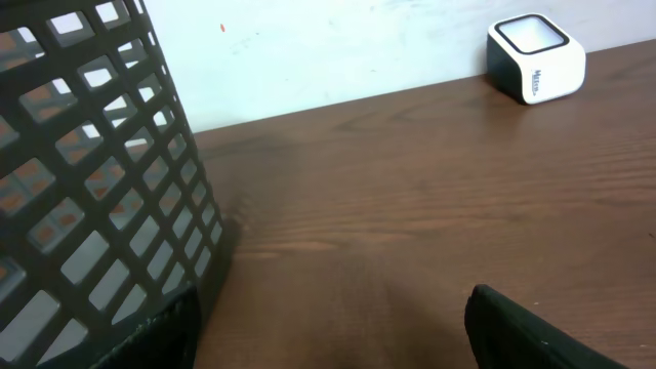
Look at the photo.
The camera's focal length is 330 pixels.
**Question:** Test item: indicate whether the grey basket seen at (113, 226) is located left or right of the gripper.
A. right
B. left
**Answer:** B. left

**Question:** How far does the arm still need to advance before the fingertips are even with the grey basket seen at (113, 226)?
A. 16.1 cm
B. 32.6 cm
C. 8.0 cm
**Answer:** C. 8.0 cm

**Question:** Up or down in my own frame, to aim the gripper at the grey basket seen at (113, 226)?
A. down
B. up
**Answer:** A. down

